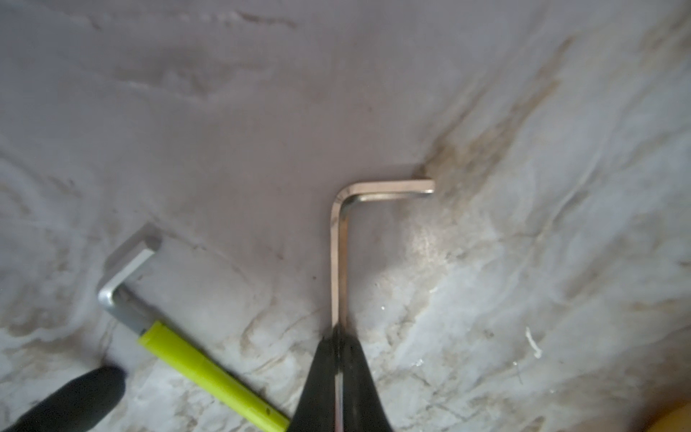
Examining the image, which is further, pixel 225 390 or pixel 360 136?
pixel 225 390

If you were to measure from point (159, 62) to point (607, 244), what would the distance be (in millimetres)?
138

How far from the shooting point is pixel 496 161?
68 mm

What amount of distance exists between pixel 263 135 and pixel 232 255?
0.127 feet

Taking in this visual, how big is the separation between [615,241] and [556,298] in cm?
2.4

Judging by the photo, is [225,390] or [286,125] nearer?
[286,125]

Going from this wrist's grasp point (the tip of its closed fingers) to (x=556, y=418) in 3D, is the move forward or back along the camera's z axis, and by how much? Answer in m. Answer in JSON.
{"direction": "forward", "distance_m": 0.018}

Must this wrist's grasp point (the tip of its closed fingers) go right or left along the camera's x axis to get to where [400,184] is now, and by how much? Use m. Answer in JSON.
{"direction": "right", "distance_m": 0.016}

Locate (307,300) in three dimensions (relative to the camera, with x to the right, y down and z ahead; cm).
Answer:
(-1.2, 2.9, 8.7)

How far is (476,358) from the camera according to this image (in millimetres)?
98

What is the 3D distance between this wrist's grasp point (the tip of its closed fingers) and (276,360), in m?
0.03

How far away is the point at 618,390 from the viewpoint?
0.10m

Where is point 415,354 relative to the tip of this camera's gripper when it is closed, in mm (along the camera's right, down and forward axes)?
(30, 2, 2)

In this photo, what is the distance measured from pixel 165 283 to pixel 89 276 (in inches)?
1.02

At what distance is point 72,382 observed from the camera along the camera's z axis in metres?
0.09

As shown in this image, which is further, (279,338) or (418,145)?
(279,338)

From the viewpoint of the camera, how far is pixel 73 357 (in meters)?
0.10

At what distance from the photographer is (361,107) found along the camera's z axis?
0.206 ft

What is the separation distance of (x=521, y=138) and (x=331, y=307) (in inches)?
3.00

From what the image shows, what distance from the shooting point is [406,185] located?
0.07 metres

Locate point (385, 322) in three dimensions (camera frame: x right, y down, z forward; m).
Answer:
(0.017, 0.037, 0.091)

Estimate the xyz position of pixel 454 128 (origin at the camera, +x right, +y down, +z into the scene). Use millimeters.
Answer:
(30, -21, 64)

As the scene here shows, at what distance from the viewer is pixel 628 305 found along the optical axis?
8.7 cm

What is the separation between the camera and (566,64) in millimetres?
59

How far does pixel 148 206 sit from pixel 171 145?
2.1 centimetres
